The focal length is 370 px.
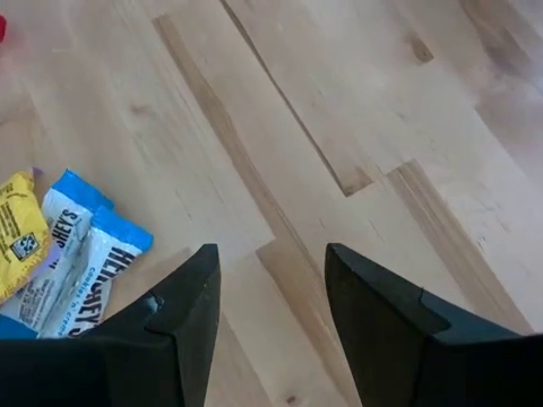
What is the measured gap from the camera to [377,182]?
204mm

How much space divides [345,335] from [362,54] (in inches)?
6.88

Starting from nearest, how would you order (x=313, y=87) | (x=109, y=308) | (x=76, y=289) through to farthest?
(x=76, y=289), (x=109, y=308), (x=313, y=87)

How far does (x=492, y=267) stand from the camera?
0.641 ft

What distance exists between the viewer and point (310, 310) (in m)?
0.192

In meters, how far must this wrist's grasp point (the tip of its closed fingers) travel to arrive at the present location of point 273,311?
0.091

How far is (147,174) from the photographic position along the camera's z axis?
8.11 inches

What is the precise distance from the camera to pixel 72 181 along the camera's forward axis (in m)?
0.189

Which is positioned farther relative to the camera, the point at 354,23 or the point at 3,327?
the point at 354,23

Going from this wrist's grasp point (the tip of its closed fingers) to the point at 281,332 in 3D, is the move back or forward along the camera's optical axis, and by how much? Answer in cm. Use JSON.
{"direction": "forward", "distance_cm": 8.1}

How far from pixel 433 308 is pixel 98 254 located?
0.511ft

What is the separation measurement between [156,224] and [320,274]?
0.093 metres

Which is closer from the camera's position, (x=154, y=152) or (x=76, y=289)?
(x=76, y=289)

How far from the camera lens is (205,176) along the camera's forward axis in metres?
0.205

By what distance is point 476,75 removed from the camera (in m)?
0.214

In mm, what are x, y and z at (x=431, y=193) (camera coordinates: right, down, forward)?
(85, -5, 202)

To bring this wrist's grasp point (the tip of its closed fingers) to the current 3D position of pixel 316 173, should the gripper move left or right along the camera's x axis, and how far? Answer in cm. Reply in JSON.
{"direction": "right", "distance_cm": 2.1}

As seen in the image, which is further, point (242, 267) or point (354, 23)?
point (354, 23)

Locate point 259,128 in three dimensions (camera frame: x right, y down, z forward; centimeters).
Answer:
(-0.7, -4.3, 21.0)

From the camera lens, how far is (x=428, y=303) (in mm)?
73

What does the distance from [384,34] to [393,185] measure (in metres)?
0.091

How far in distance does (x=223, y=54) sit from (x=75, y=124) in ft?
0.322

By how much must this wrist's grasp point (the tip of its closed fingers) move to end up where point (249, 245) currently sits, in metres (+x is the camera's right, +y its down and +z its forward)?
(-0.015, 0.005, 0.089)

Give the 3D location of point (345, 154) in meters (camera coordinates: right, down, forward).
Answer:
(0.041, -0.027, 0.207)

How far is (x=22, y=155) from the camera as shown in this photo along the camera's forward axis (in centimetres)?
20.9

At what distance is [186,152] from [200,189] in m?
0.024

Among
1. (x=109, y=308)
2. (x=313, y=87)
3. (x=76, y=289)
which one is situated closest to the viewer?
(x=76, y=289)
